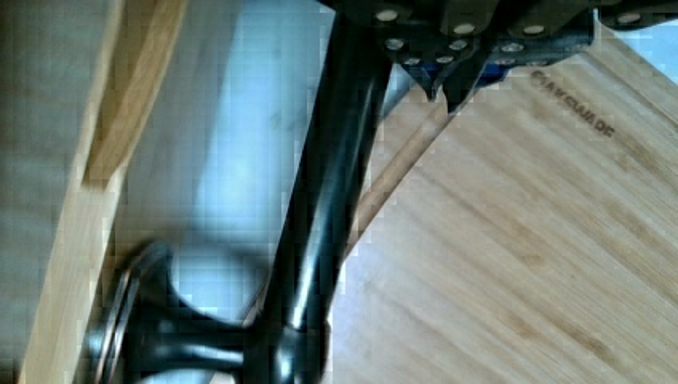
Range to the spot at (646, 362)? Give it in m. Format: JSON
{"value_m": 0.246}
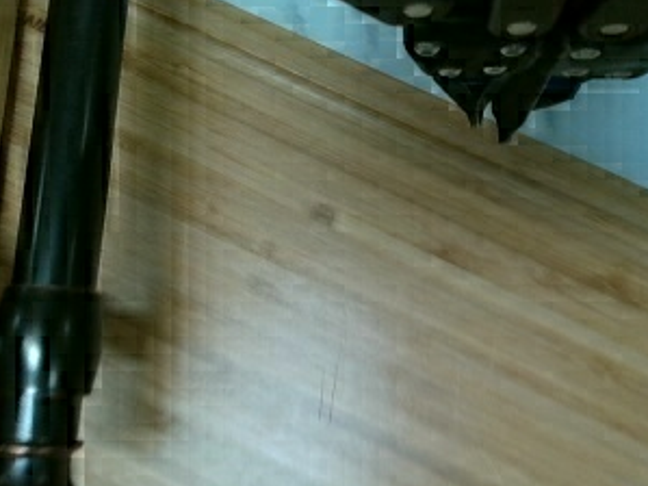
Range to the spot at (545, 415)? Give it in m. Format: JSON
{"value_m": 0.248}
